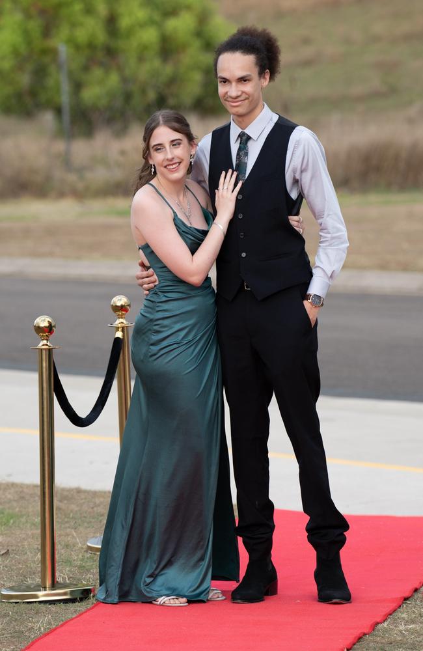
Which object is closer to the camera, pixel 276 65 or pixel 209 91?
pixel 276 65

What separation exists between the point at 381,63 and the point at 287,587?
7262 centimetres

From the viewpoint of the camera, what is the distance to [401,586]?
14.9ft

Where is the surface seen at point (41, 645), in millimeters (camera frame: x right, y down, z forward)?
(-599, 1131, 3984)

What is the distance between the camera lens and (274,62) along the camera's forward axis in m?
4.45

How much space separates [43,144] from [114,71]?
12766 millimetres

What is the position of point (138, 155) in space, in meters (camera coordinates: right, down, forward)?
(-2.18, -5.10, 33.78)

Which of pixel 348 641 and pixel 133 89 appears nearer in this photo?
pixel 348 641

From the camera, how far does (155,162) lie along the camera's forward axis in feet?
14.7

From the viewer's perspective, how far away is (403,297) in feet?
50.5

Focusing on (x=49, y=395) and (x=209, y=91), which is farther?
(x=209, y=91)

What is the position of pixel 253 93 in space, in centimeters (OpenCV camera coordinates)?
(16, -89, 432)

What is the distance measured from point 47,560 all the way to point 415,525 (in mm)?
1882

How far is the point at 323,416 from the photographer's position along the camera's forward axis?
8.25 meters

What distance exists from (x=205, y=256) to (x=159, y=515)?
3.40 feet

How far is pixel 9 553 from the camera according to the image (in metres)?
5.26

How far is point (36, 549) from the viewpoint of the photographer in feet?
17.4

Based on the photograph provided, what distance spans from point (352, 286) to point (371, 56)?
63315 millimetres

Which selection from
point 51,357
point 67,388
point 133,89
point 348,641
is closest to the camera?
point 348,641

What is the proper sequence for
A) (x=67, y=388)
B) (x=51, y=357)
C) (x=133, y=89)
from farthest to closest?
1. (x=133, y=89)
2. (x=67, y=388)
3. (x=51, y=357)

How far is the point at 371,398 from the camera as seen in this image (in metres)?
9.02

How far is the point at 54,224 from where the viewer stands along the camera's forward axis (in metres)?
26.7

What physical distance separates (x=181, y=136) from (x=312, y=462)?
1374 mm
